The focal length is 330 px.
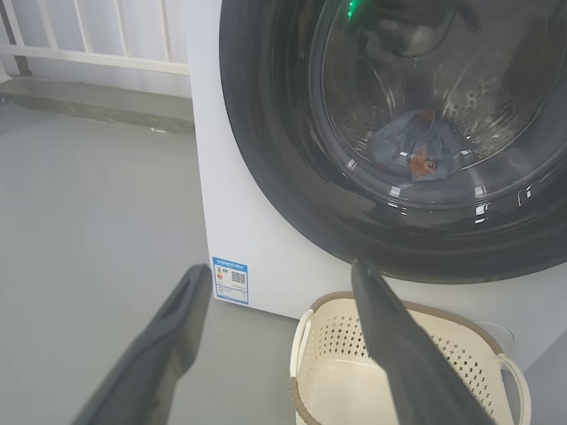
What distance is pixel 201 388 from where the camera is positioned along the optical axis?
52.2 cm

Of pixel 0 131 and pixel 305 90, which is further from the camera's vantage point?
pixel 0 131

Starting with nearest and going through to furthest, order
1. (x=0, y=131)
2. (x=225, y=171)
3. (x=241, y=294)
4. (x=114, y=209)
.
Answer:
1. (x=225, y=171)
2. (x=241, y=294)
3. (x=114, y=209)
4. (x=0, y=131)

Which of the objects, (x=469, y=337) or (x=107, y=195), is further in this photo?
(x=107, y=195)

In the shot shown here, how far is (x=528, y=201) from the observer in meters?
0.356

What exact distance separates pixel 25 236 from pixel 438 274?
3.146ft

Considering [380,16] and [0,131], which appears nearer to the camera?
[380,16]

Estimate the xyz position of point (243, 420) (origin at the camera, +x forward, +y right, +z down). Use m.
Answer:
(0.481, -0.062, 0.327)

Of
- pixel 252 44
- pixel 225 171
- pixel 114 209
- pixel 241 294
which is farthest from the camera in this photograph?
pixel 114 209

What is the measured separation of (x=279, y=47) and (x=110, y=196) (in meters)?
0.829

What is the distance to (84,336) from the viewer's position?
593mm

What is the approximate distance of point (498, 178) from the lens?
0.399m

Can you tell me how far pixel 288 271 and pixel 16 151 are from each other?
1.260 metres

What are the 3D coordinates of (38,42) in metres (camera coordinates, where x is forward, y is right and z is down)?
(1.489, -1.103, -0.772)

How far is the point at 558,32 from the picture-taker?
1.028ft

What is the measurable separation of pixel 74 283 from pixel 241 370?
16.90 inches

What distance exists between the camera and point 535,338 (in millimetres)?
490

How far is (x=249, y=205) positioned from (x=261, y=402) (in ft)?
1.061

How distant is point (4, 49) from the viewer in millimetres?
1530

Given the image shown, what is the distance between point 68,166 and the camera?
114.8cm

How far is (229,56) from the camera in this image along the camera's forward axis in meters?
0.363

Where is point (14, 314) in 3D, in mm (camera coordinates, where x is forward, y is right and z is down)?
(622, -534, 203)

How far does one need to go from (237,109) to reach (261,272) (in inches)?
11.69
